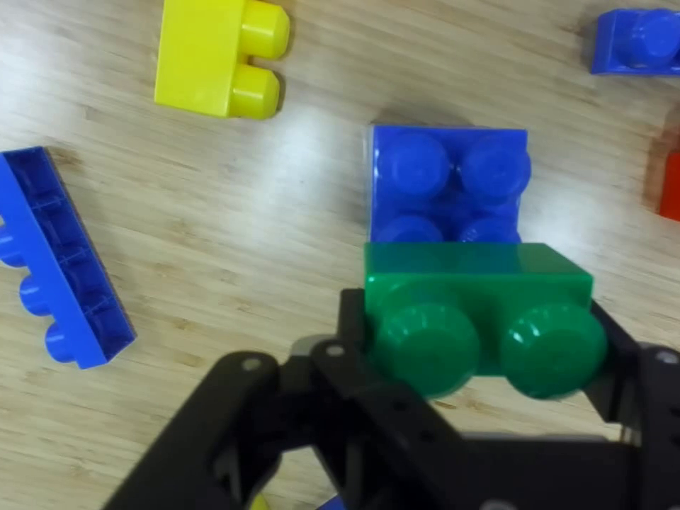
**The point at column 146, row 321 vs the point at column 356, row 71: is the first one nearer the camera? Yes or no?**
no

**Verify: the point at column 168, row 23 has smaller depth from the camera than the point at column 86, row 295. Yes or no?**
yes

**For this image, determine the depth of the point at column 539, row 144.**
about 300 millimetres

